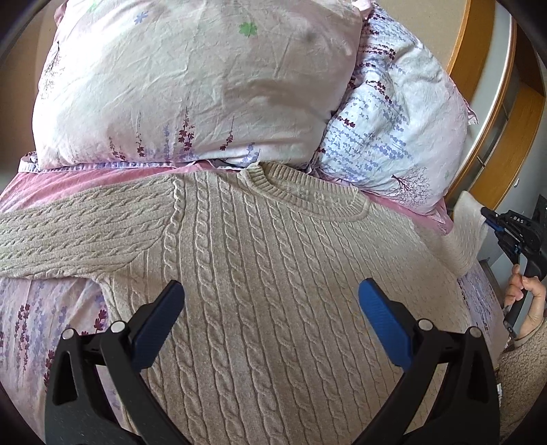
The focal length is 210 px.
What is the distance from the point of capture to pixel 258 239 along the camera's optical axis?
218 mm

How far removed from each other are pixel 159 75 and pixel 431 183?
50.5cm

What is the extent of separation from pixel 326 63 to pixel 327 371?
35.2cm

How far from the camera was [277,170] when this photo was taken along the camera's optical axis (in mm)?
305

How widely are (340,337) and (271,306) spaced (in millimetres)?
70

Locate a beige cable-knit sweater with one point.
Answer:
(267, 274)

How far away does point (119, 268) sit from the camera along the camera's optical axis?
0.455ft

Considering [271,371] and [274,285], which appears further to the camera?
[274,285]

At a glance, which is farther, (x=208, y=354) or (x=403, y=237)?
(x=403, y=237)

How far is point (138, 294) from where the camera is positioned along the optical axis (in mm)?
128

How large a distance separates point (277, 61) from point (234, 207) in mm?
188

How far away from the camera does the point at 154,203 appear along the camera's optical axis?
207mm

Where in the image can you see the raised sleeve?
(458,233)

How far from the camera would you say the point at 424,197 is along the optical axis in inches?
14.56

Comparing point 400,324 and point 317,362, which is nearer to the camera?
point 400,324

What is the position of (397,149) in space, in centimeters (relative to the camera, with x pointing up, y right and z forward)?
(13.0, 22.0, 30.8)

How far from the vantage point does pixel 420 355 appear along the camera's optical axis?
0.05m

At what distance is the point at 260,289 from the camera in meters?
0.17

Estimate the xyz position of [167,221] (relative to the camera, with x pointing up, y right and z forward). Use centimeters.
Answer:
(0.2, -10.7, 19.6)
